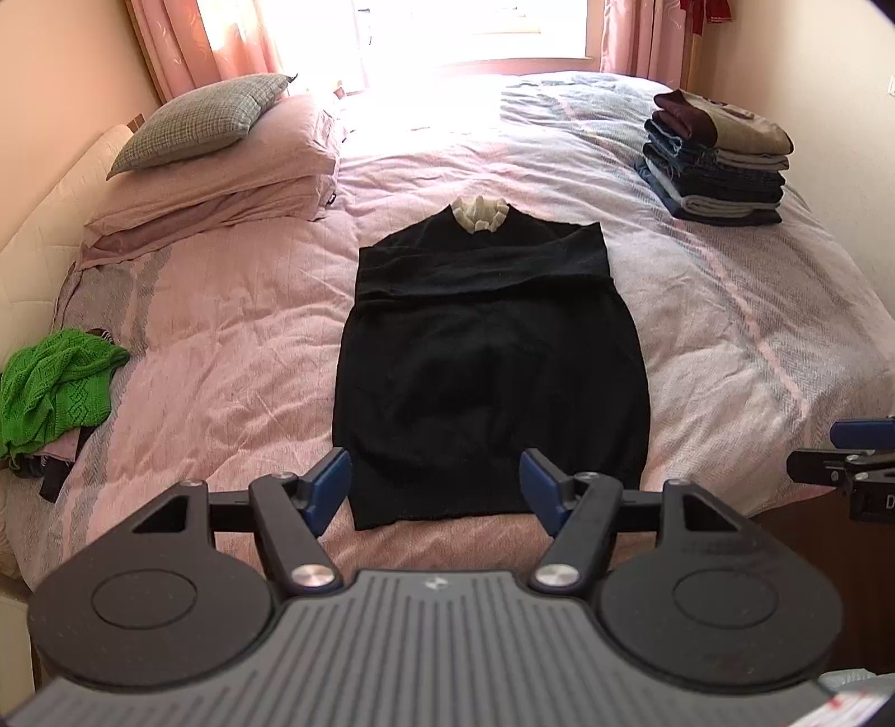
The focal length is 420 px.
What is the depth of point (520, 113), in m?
0.956
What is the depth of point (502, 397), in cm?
49.2
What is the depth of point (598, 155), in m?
0.821
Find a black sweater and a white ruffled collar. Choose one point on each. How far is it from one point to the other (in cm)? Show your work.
Black sweater: at (486, 369), depth ≈ 51.1 cm
White ruffled collar: at (480, 211), depth ≈ 68.9 cm
Difference across the image ≈ 27.2 cm
Depth difference = 68.9 - 51.1 = 17.8 cm
Straight-line distance = √(difference across the image² + depth difference²) = √(27.2² + 17.8²) = 32.5 cm
